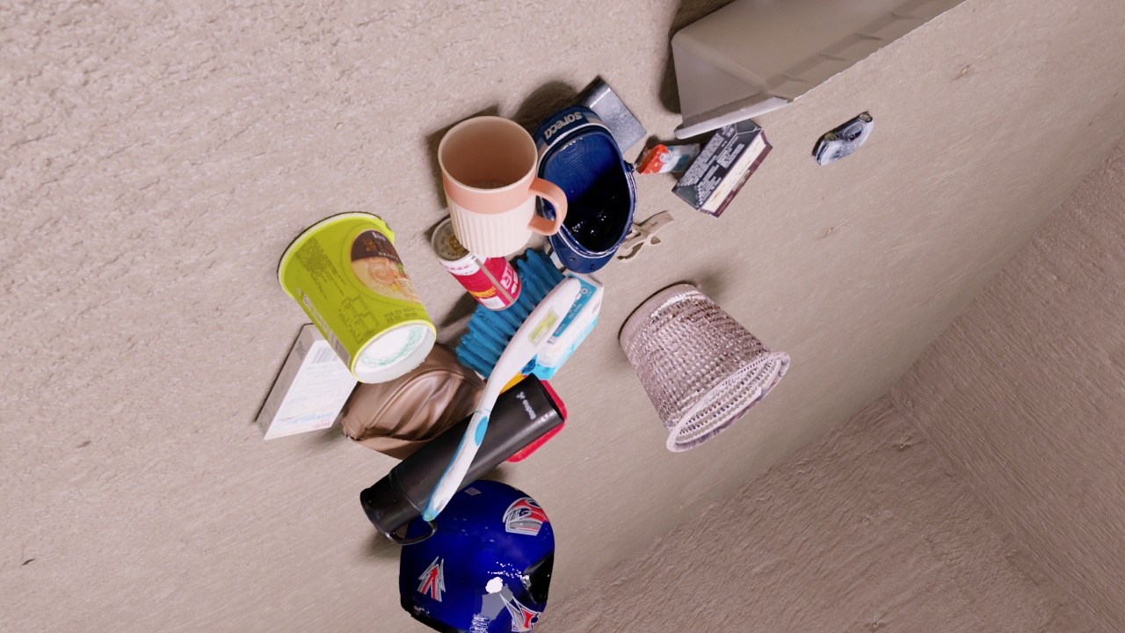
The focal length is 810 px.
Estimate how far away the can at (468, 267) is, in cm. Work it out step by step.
Edges: (437, 226), (513, 303)
Actual span parallel to the image plane ≈ 11.3 cm
Span in pixels = √((513 − 437)² + (303 − 226)²) = 108 px
Distance = focal length × actual span / span in pixels = 810 × 11.3 / 108 = 84.8 cm
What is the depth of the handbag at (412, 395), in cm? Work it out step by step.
Edges: (352, 441), (464, 366)
Actual span parallel to the image plane ≈ 16.2 cm
Span in pixels = √((464 − 352)² + (441 − 366)²) = 135 px
Distance = focal length × actual span / span in pixels = 810 × 16.2 / 135 = 97.2 cm
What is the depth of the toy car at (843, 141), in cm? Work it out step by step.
Edges: (813, 157), (873, 123)
Actual span parallel to the image plane ≈ 9.8 cm
Span in pixels = √((873 − 813)² + (157 − 123)²) = 69 px
Distance = focal length × actual span / span in pixels = 810 × 9.8 / 69 = 115.0 cm
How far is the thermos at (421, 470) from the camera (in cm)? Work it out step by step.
Edges: (375, 528), (556, 392)
Actual span parallel to the image plane ≈ 25.9 cm
Span in pixels = √((556 − 375)² + (528 − 392)²) = 226 px
Distance = focal length × actual span / span in pixels = 810 × 25.9 / 226 = 92.8 cm
